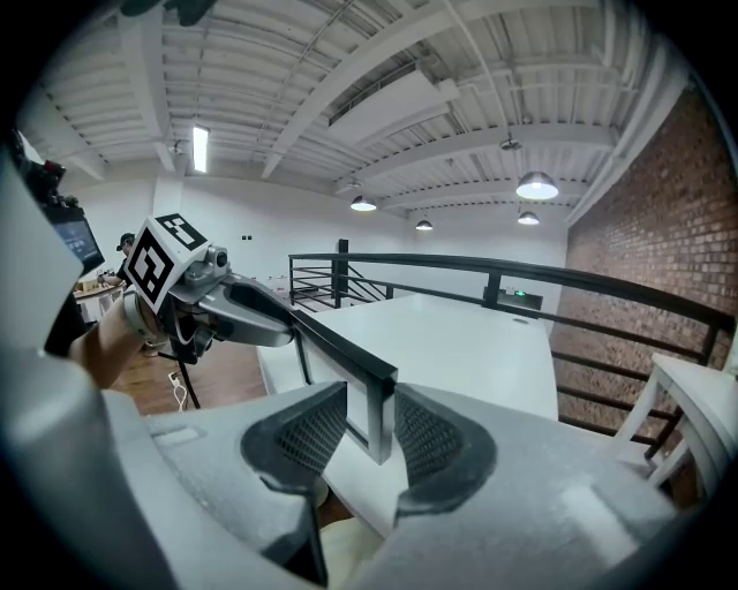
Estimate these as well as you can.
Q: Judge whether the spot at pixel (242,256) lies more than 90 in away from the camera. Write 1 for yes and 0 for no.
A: 1
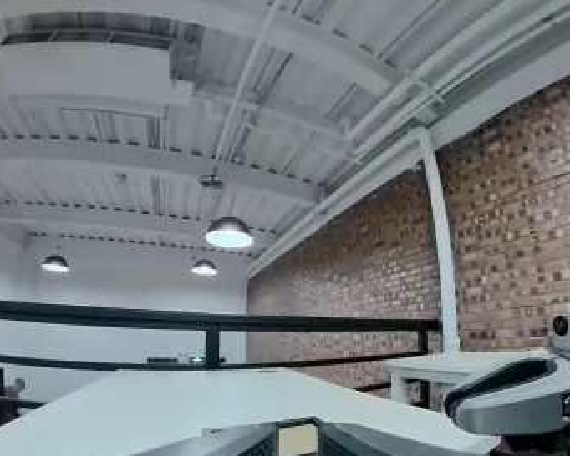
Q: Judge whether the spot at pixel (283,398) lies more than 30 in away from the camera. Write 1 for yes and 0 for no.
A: 0
